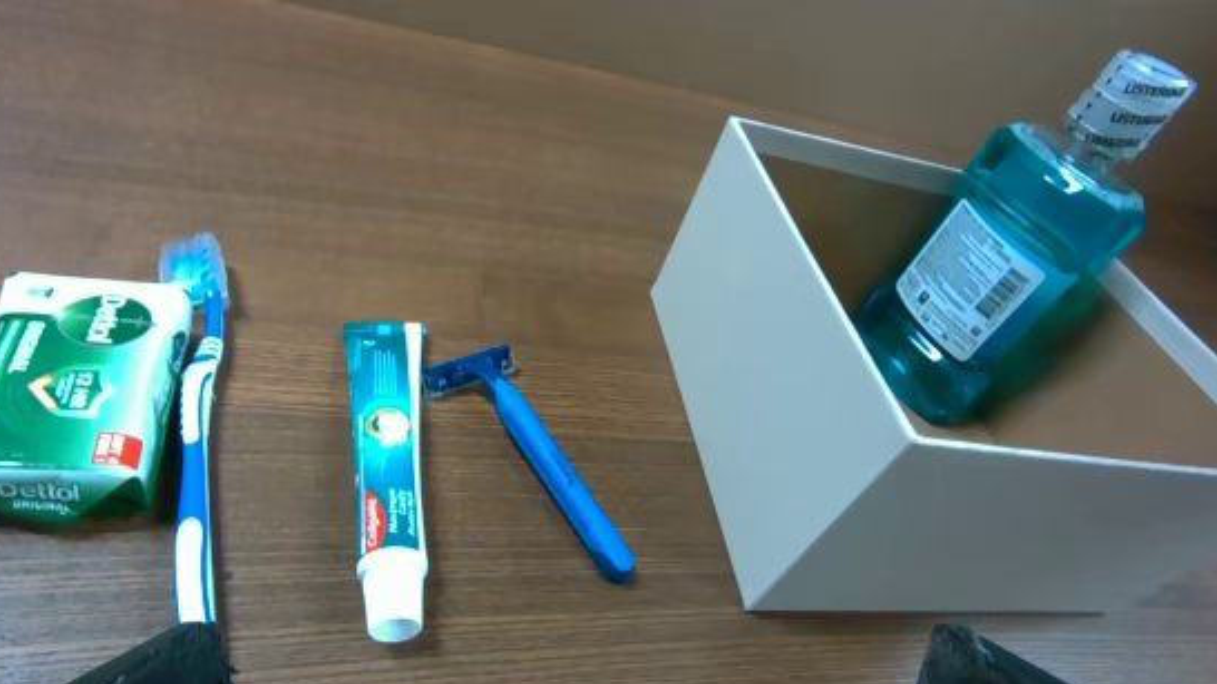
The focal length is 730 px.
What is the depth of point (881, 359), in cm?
37.6
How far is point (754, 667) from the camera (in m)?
0.252
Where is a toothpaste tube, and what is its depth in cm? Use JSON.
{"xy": [384, 344], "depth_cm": 28.9}
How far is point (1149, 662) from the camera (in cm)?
30.6
